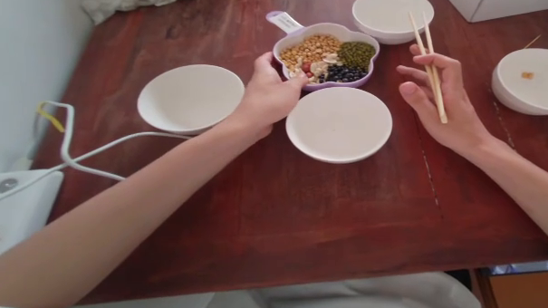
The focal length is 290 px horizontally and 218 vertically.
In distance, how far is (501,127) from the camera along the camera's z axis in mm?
310

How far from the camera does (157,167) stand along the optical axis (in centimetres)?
30.1

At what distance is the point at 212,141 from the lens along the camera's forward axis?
11.51 inches

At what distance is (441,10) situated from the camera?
39.1cm

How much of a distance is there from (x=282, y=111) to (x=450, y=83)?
18.3 cm

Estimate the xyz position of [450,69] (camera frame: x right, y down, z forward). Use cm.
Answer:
(18.2, -11.6, 25.4)

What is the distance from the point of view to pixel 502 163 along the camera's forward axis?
250 millimetres

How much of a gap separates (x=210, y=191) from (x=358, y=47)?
31.4cm

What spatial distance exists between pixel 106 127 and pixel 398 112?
1.280ft

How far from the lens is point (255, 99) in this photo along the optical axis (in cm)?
30.2

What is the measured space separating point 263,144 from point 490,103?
315 millimetres

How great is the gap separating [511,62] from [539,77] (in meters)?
0.04

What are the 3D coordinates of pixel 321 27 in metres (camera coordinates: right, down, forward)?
(0.066, -0.253, 0.402)

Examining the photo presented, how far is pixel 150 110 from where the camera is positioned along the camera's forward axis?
0.38 m

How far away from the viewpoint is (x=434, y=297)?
1.307 ft

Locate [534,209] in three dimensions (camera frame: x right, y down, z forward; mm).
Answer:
(263, 81, 250)

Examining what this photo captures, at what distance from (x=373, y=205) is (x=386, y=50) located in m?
0.30

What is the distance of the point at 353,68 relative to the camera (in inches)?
14.44
